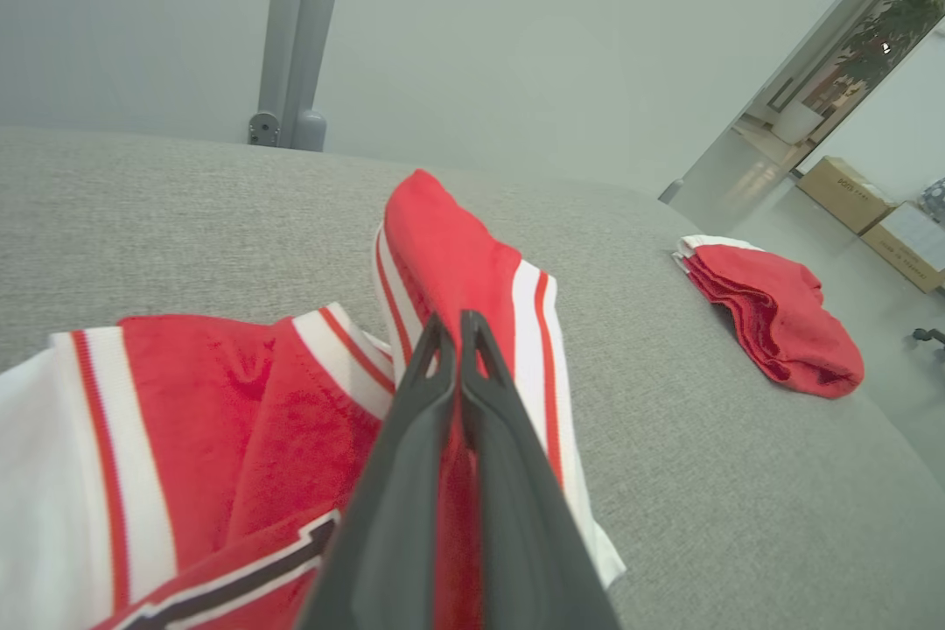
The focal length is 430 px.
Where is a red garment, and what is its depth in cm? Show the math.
Pixel: (796, 342)
Opposite edges: (727, 244), (843, 395)
Size in the image = √((843 - 727)² + (395 - 244)²) = 190 px
Physical size ≈ 16.7 cm
Distance from the camera = focal length · physical size / size in the image = 430 · 16.7 / 190 = 37.8 cm
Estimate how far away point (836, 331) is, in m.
0.368
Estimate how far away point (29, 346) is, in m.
0.136
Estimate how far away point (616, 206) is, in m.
0.453
